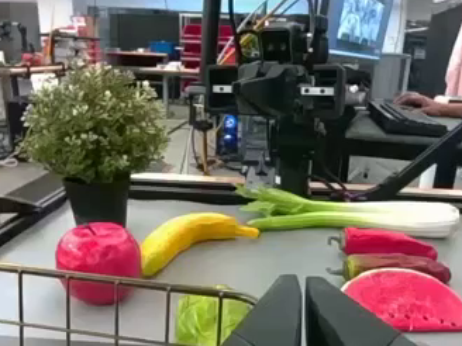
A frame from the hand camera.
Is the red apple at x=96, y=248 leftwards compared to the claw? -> yes
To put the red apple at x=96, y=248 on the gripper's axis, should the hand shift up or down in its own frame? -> Go down.
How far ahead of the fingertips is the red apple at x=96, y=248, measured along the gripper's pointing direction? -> Still 23.5 cm.
